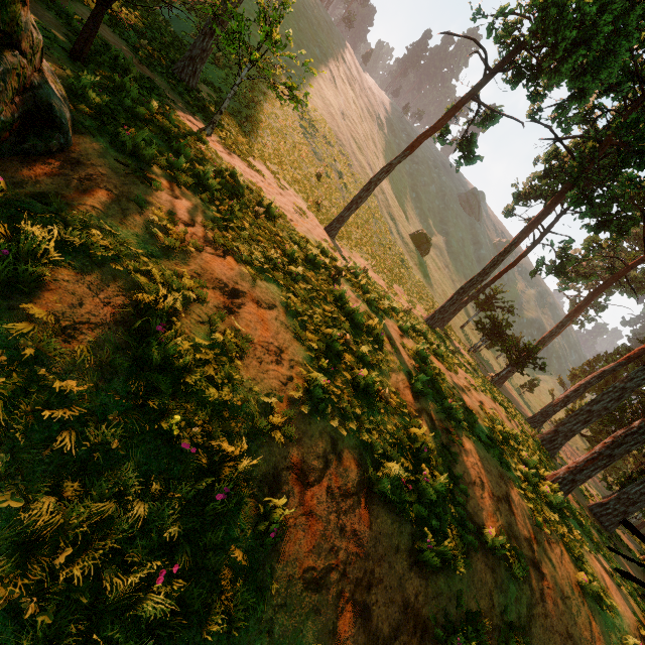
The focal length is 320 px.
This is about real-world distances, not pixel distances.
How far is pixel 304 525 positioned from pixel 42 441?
318cm

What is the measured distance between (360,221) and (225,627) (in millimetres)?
29343

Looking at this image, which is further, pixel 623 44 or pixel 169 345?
pixel 623 44

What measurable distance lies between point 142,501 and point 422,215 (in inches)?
3082

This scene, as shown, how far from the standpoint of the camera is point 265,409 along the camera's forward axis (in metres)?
4.70

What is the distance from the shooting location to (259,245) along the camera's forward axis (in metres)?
7.94

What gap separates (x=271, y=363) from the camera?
536 centimetres

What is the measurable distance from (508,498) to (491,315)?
94.7ft

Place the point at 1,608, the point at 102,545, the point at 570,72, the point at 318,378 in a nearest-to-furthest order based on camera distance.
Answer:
1. the point at 1,608
2. the point at 102,545
3. the point at 318,378
4. the point at 570,72

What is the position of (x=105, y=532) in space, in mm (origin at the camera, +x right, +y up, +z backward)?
(-1930, -1867, -2865)

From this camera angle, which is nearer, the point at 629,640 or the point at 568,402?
the point at 629,640

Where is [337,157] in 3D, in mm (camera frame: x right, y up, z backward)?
(1436, 16190, -31688)

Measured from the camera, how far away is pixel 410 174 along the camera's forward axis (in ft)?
253

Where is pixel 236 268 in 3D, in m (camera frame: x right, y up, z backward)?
(-1.66, 1.04, -6.20)

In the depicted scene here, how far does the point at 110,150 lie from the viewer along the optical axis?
5621 millimetres

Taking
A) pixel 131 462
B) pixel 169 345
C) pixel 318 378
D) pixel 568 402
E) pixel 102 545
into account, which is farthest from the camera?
pixel 568 402

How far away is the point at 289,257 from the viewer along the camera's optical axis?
867 centimetres

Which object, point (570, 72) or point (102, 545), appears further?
point (570, 72)

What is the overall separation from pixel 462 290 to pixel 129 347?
72.8ft

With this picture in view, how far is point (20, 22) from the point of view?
3721 millimetres

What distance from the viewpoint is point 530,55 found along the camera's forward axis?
18.0 metres

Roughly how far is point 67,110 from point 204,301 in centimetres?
372

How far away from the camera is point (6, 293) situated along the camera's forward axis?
332cm
